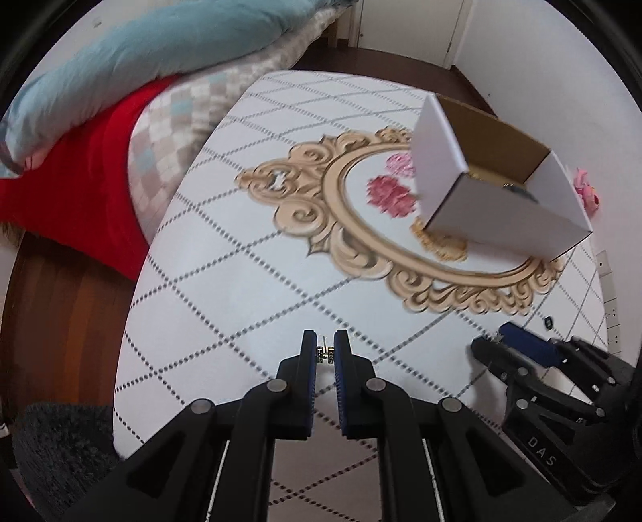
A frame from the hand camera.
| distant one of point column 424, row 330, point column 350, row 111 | Point column 350, row 111. |
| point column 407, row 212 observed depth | 0.193 m. |
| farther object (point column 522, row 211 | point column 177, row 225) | Point column 177, row 225. |
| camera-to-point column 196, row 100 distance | 0.231 m. |
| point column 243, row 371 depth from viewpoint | 0.141 m. |
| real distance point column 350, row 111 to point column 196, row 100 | 0.202 m. |
